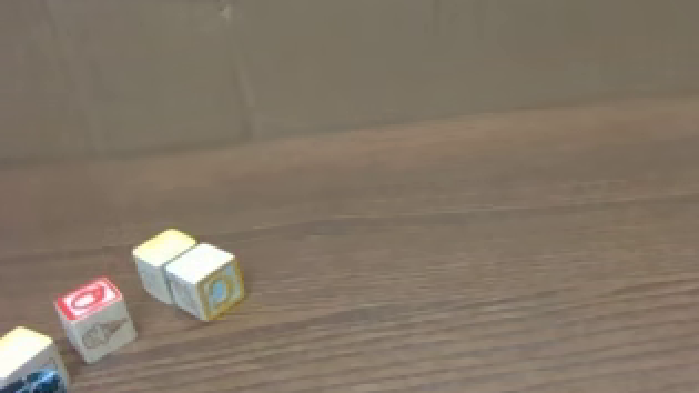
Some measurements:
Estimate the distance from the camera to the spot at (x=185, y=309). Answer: 44.3 cm
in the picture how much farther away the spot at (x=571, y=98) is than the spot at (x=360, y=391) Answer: 24.9 cm
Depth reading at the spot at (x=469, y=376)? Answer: 35.6 cm
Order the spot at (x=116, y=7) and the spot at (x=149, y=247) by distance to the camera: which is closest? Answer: the spot at (x=149, y=247)
